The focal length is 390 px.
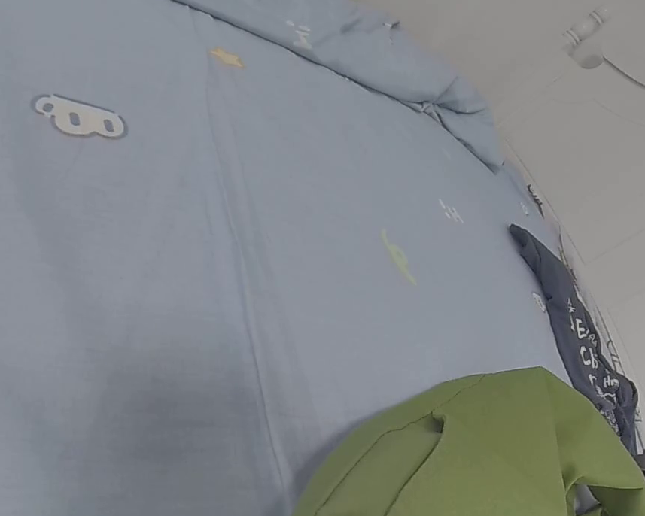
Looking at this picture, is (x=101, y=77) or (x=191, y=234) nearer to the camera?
(x=191, y=234)

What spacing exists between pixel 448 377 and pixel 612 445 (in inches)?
6.02

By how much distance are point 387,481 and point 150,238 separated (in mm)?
149

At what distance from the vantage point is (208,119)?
263 millimetres

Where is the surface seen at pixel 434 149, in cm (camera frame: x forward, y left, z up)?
(62.6, -17.6, 17.6)

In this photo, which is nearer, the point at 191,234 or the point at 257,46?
the point at 191,234

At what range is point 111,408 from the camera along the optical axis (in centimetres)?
11.4

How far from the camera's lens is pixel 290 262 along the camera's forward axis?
223 mm

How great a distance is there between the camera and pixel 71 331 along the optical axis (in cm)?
12.2

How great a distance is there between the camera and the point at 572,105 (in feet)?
3.499

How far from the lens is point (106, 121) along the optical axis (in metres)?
0.201

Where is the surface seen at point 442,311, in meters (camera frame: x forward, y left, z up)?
(0.314, -0.098, -0.040)

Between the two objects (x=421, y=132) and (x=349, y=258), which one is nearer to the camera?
(x=349, y=258)

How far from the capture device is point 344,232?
284 mm

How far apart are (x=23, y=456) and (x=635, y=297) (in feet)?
3.716

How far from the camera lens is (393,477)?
0.145 m

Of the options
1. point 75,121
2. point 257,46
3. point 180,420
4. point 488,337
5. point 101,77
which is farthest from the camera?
point 257,46

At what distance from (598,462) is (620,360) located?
77.7 centimetres

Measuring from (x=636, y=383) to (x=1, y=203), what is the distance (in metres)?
1.126

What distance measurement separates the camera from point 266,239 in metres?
0.223

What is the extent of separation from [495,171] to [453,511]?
85.5 cm

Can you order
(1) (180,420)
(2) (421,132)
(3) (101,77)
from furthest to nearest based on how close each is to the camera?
(2) (421,132)
(3) (101,77)
(1) (180,420)

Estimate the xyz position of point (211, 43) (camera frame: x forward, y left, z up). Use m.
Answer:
(0.352, 0.098, 0.206)
